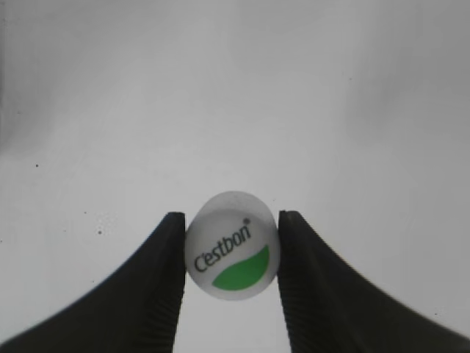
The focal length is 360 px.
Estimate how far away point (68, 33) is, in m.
0.20
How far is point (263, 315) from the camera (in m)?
0.25
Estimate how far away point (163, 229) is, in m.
0.10
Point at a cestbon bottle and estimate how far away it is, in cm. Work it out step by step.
Position in the image: (232, 248)
Edges: (232, 191), (232, 299)
Size in pixels = 299 − 191 = 108 px
Real size ≈ 3.3 cm
Distance from the camera = focal length × real size / size in pixels = 360 × 3.3 / 108 = 11.0 cm
